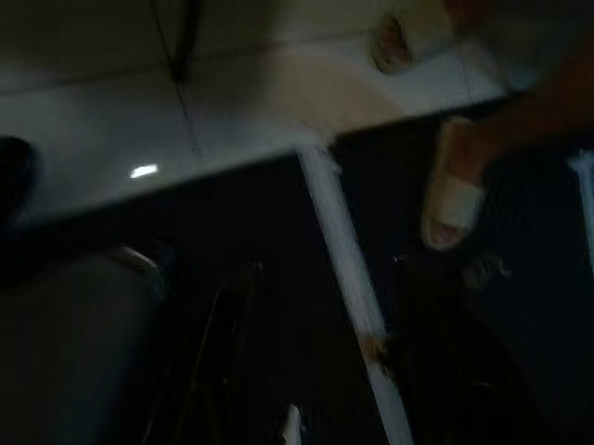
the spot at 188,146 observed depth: 24.5 inches.
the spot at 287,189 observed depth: 26.1 inches.
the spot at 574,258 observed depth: 33.6 inches.
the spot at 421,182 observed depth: 29.2 inches.
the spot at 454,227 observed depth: 28.0 inches.
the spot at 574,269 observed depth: 33.6 inches.
